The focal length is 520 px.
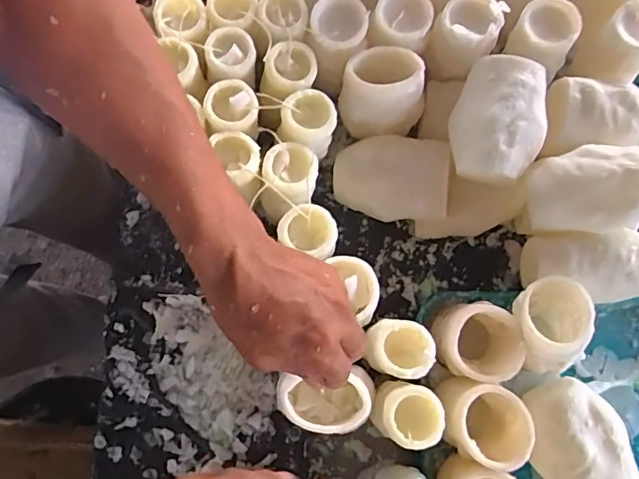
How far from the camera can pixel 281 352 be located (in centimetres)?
34.2

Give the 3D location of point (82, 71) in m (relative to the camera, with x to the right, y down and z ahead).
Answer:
(-0.142, -0.101, 0.310)

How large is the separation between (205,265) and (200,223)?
2.9 centimetres

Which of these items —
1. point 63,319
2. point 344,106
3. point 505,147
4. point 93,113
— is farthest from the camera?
point 63,319

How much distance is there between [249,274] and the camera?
1.124 ft

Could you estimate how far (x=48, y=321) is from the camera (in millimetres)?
816

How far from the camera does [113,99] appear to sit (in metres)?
0.318

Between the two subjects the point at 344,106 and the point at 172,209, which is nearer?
the point at 172,209

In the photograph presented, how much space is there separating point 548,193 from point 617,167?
0.061 m

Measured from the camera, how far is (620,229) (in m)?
0.481

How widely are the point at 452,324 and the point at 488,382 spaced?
58 millimetres

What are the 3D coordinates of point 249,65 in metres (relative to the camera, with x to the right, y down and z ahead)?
(-0.066, -0.166, 0.495)

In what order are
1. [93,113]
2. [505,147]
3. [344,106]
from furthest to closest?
[344,106] → [505,147] → [93,113]

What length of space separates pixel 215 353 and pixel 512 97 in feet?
1.249

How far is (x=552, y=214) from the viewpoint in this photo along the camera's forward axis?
490 millimetres

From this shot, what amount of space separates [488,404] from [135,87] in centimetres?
41.3

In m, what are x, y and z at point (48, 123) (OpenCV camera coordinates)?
(-0.287, -0.123, 0.550)

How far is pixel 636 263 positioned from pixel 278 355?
358 mm

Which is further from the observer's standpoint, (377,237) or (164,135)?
(377,237)

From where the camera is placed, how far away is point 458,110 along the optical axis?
0.511 metres

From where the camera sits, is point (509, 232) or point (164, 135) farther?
point (509, 232)

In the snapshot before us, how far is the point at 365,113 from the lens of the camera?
535mm

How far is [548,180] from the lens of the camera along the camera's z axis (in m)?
0.488
